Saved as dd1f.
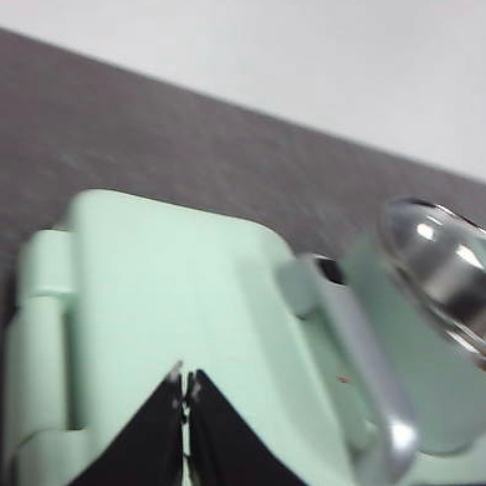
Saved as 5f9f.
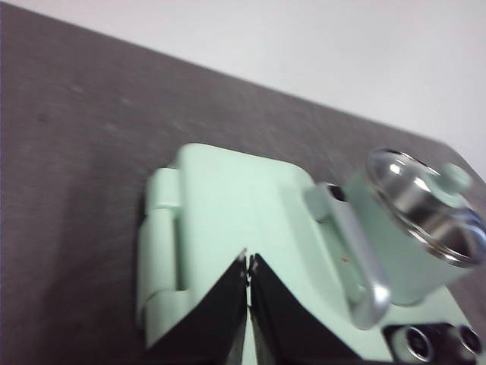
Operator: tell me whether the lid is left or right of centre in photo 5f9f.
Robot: right
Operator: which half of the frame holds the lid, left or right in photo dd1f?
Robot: right
